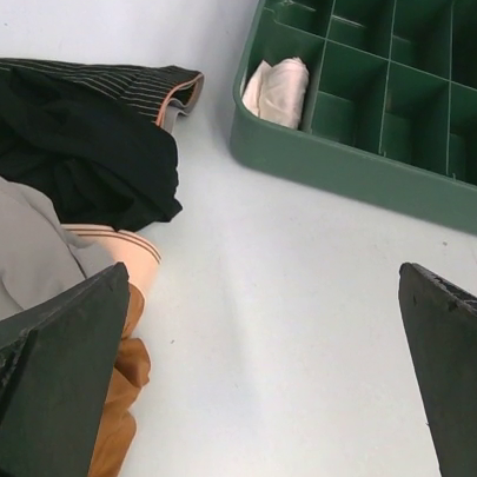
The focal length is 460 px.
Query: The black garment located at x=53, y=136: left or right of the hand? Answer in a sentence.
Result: To center on the black garment located at x=53, y=136, the arm must translate left.
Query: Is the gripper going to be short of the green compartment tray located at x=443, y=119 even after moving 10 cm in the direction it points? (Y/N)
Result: Y
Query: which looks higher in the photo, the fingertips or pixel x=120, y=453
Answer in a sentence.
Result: In the photo, the fingertips appear higher than pixel x=120, y=453.
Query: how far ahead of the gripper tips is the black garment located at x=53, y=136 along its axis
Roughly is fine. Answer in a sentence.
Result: To be level with the black garment located at x=53, y=136, the gripper must still advance 16 cm.
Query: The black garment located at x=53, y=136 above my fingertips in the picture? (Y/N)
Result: Y.
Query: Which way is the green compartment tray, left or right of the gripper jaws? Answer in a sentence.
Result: The lateral correction needed for the green compartment tray is to the right.
